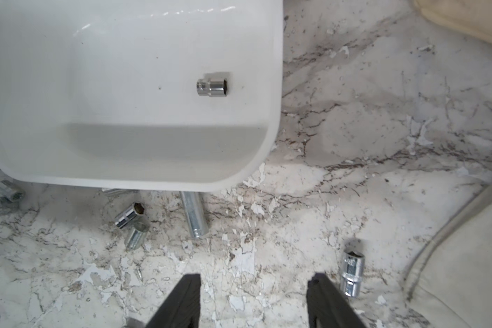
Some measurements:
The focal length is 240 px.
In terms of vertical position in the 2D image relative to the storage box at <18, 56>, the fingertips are further down.
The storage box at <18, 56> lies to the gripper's left.
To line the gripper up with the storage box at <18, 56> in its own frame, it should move 21 centimeters left and 7 centimeters up.
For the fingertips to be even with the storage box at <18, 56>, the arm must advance 16 centimeters.
